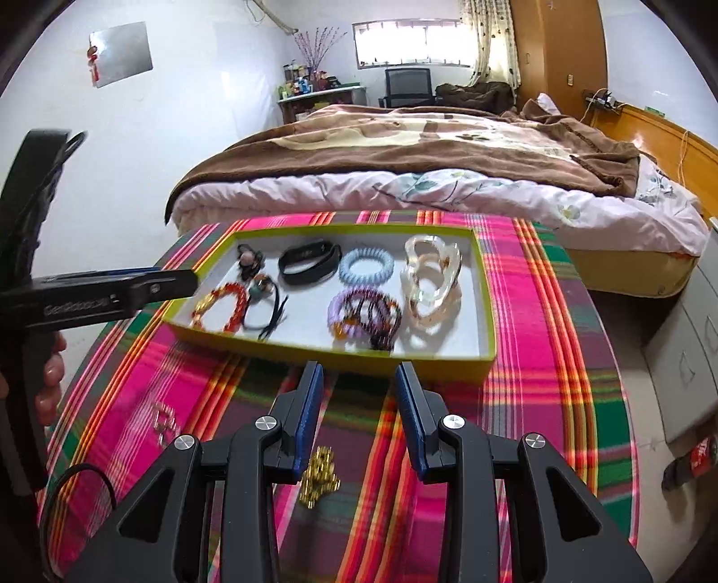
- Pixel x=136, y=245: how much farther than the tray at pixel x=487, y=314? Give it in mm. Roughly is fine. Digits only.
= 914
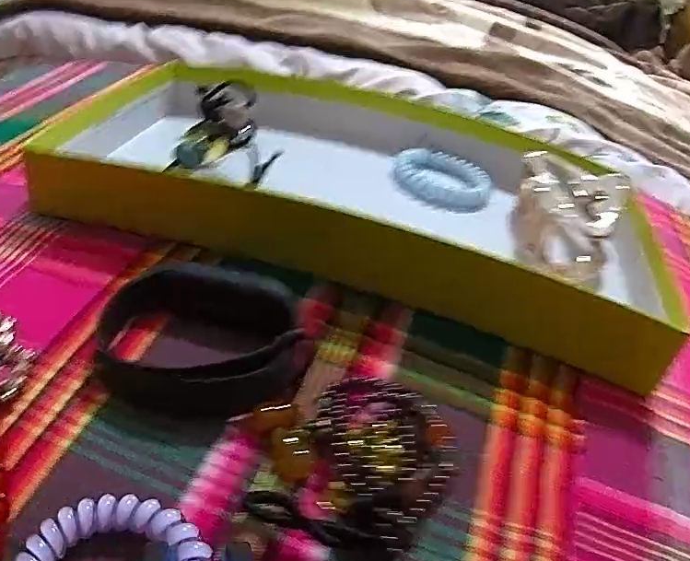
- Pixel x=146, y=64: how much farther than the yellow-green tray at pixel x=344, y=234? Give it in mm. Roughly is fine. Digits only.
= 490
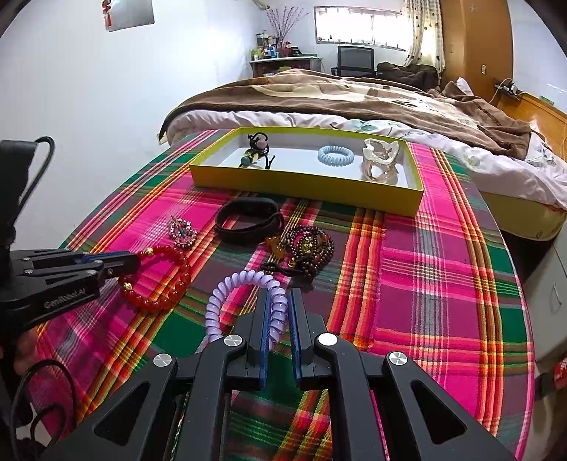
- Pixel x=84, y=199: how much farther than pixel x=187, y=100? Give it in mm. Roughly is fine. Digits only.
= 153
